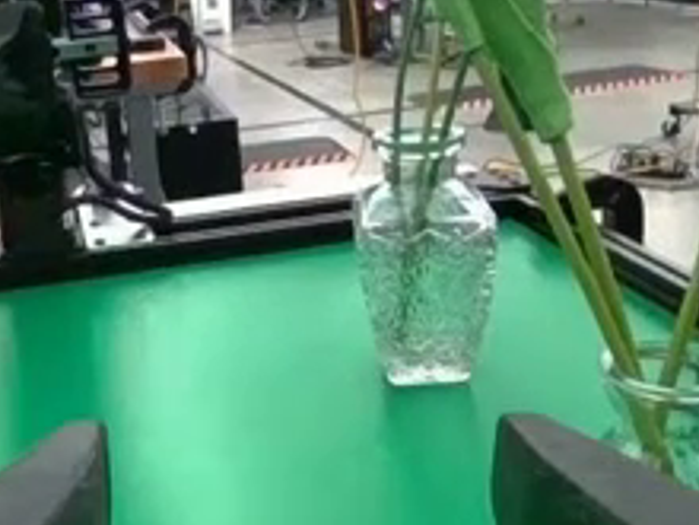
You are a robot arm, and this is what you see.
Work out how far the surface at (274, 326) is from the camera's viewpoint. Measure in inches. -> 26.1 inches, roughly.
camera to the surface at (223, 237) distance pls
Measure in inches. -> Roughly 31.7 inches.
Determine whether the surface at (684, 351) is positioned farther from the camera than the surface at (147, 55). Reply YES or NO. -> NO
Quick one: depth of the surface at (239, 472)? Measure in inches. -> Somewhere near 19.2 inches.
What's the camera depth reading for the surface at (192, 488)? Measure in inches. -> About 18.7 inches from the camera.
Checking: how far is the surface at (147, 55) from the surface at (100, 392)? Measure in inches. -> About 60.5 inches apart.
